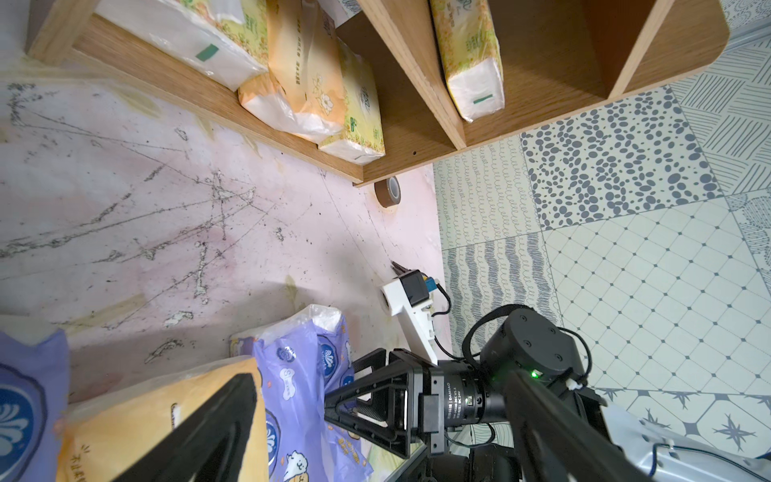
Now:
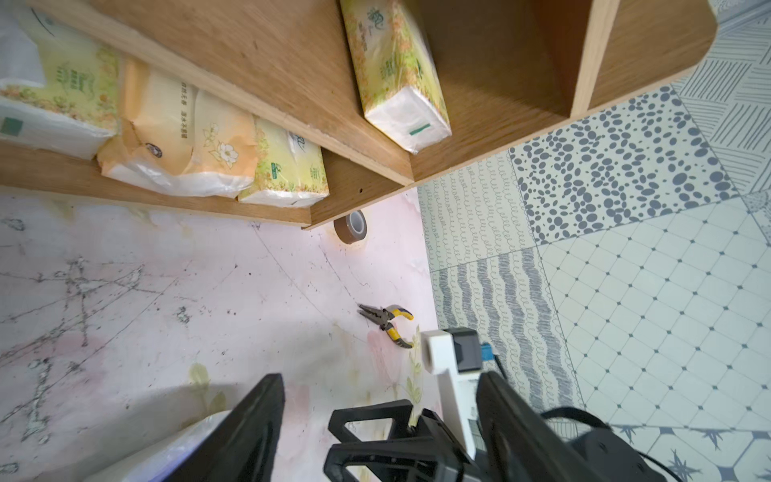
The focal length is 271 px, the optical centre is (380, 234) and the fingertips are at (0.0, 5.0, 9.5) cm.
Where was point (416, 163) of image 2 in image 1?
[469, 131]
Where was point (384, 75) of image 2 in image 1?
[469, 47]
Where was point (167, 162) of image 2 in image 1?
[289, 101]
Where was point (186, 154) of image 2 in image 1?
[301, 97]
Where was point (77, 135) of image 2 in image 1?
[243, 66]
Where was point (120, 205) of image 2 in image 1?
[243, 134]
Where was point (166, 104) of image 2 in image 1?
[288, 53]
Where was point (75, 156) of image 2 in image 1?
[225, 86]
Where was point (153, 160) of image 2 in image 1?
[284, 96]
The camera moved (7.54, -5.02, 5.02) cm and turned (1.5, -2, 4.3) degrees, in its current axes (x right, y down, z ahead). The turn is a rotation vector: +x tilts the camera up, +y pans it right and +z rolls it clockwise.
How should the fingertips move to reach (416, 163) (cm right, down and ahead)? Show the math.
In image 1: (469, 131)
Lens distortion: small
Corrected for the turn = (469, 131) rotated by (-1.5, 2, -4.3) degrees = (471, 131)
Disparity in x = 471 - 416 = 55 px
Pixels from centre = 471 - 380 = 91 px
Depth = (focal length * move right - pixels from centre * move ahead) / disparity = (271 * 7.54 - 91 * 5.02) / 55 = (2043.34 - 456.82) / 55 = 1586.52 / 55 = 28.8 cm
Right of the camera ≈ 3.8 cm
Down from the camera ≈ -7.1 cm
From the fingertips = (right, down, depth) - fingertips = (3.8, -7.1, 28.8) - (0.0, 5.0, 9.5) = (3.8, -12.1, 19.3) cm
Between the fingers? no
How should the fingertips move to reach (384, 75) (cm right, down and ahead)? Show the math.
In image 1: (469, 47)
Lens distortion: small
Corrected for the turn = (469, 47) rotated by (-1.5, 2, -4.3) degrees = (464, 49)
Disparity in x = 464 - 384 = 80 px
Pixels from centre = 464 - 380 = 84 px
Depth = (focal length * move right - pixels from centre * move ahead) / disparity = (271 * 7.54 - 84 * 5.02) / 80 = (2043.34 - 421.68) / 80 = 1621.66 / 80 = 20.3 cm
Right of the camera ≈ 0.3 cm
Down from the camera ≈ -11.3 cm
From the fingertips = (right, down, depth) - fingertips = (0.3, -11.3, 20.3) - (0.0, 5.0, 9.5) = (0.3, -16.3, 10.8) cm
Between the fingers? no
